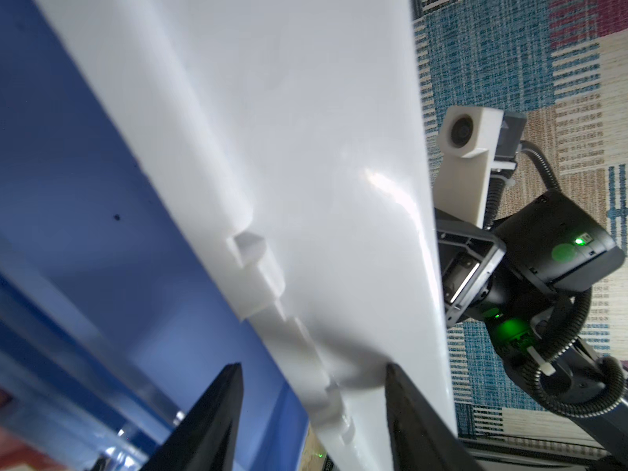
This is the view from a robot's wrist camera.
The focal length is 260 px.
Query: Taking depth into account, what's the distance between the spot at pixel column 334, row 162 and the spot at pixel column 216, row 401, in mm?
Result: 67 mm
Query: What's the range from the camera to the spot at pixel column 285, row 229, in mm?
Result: 64 mm
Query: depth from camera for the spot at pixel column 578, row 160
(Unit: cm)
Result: 47.6 cm
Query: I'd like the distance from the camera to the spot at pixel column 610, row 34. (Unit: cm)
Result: 42.5 cm
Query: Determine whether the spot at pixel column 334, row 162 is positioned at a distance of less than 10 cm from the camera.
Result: yes
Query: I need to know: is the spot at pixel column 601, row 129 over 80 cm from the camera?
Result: no
